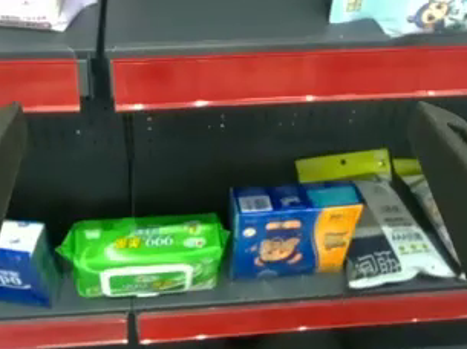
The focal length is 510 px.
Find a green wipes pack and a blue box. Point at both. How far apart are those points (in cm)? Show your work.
Green wipes pack: at (141, 256), depth ≈ 59.6 cm
Blue box: at (22, 279), depth ≈ 57.3 cm
Difference in the image plane ≈ 13.5 cm
Depth difference = 59.6 - 57.3 = 2.3 cm
Total distance = sqrt(difference in the image plane^2 + depth difference^2) = sqrt(13.5^2 + 2.3^2) = 13.7 cm
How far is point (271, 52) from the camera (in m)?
0.381
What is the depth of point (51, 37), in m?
0.382
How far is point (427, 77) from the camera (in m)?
0.398
